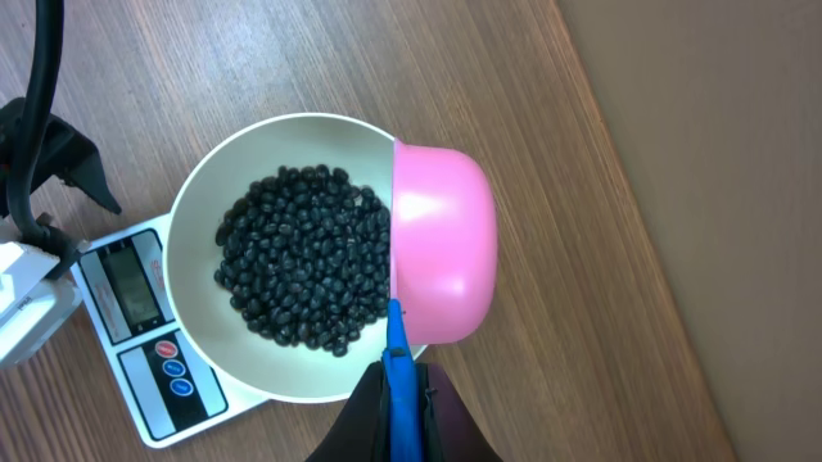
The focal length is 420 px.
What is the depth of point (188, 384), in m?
0.290
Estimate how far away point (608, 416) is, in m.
0.392
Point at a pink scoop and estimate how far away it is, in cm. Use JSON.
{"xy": [457, 273], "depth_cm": 13.2}
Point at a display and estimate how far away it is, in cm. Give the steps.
Pixel: (132, 293)
Edge pixels: (116, 252), (144, 321)
Span in the image = √((144 − 116)² + (321 − 252)²) = 74 px
True span ≈ 5.2 cm
Depth = focal length × true span ÷ span in the image = 420 × 5.2 ÷ 74 = 29.5 cm
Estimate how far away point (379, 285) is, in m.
0.298
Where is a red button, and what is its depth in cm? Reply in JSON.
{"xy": [163, 347], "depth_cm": 28.9}
